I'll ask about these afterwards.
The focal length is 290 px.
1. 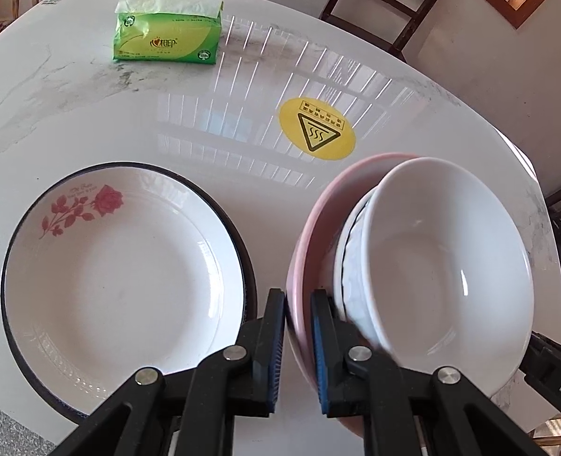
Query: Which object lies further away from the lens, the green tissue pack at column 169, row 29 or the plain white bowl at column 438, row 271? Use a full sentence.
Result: Between the green tissue pack at column 169, row 29 and the plain white bowl at column 438, row 271, the object deeper in the scene is the green tissue pack.
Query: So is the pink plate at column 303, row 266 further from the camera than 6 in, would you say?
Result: No
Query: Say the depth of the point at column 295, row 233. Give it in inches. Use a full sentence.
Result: From where the picture was taken, the point at column 295, row 233 is about 10.2 in away.
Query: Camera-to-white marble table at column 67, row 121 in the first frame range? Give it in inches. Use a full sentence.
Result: Looking through the camera, the white marble table at column 67, row 121 in the first frame is about 8.9 in away.
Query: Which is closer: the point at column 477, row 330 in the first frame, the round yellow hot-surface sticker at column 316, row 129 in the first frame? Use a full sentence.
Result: Looking at the point at column 477, row 330 in the first frame and the round yellow hot-surface sticker at column 316, row 129 in the first frame, what sits nearer the lens is the point at column 477, row 330 in the first frame.
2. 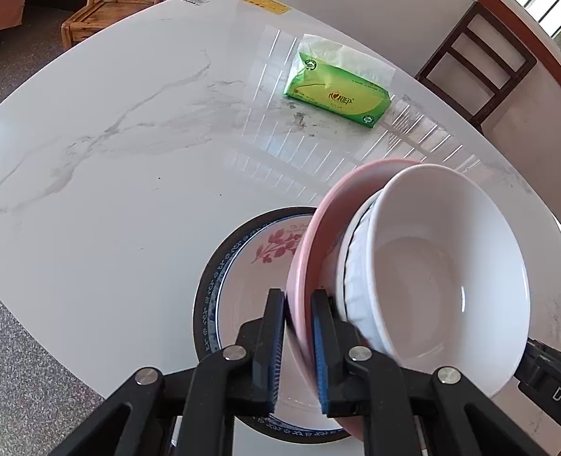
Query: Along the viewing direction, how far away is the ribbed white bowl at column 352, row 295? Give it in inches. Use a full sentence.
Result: Measured from the camera, the ribbed white bowl at column 352, row 295 is 3.8 in away.
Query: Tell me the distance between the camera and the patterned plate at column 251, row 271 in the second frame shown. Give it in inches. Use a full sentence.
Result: The scene depth at the patterned plate at column 251, row 271 in the second frame shown is 8.6 in.
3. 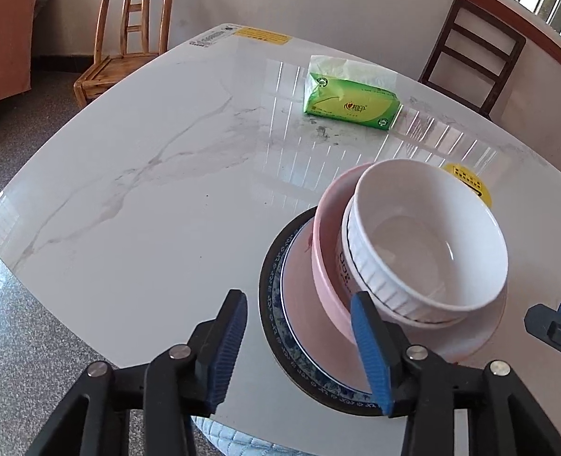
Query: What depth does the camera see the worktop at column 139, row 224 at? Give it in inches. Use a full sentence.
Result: Measured from the camera, the worktop at column 139, row 224 is 10.5 in away.
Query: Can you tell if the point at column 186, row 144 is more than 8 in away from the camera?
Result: Yes
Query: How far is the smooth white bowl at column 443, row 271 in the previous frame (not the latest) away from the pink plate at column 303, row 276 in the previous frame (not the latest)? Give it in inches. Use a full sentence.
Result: The smooth white bowl at column 443, row 271 in the previous frame (not the latest) and the pink plate at column 303, row 276 in the previous frame (not the latest) are 3.9 in apart.
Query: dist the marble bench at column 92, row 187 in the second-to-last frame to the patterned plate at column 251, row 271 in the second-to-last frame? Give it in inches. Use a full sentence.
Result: The actual distance between the marble bench at column 92, row 187 in the second-to-last frame and the patterned plate at column 251, row 271 in the second-to-last frame is close to 6.8 in.
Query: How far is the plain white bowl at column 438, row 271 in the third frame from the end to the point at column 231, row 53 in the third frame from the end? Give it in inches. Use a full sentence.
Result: The real-world distance between the plain white bowl at column 438, row 271 in the third frame from the end and the point at column 231, row 53 in the third frame from the end is approximately 14.2 in.
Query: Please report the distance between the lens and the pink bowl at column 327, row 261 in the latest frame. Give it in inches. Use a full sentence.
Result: The pink bowl at column 327, row 261 in the latest frame is at a depth of 6.5 in.
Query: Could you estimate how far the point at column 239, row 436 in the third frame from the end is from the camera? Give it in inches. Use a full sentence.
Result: The point at column 239, row 436 in the third frame from the end lies at roughly 6.9 in from the camera.
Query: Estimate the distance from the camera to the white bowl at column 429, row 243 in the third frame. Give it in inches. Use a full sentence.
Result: The white bowl at column 429, row 243 in the third frame is at a depth of 7.0 in.
